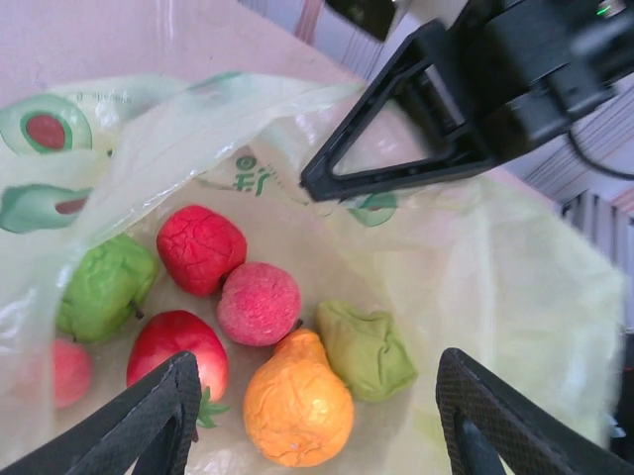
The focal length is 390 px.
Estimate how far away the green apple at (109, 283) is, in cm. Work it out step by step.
Actual size ~ 6.6 cm
Opposite edges: (75, 336), (137, 241)
Apparent size = sqrt((137 - 75)**2 + (336 - 241)**2) = 113 px
Distance from the camera = focal length * actual size / apparent size = 390 * 6.6 / 113 = 22.8 cm
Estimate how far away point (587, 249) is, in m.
0.44
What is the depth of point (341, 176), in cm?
17.6
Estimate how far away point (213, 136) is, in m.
0.16
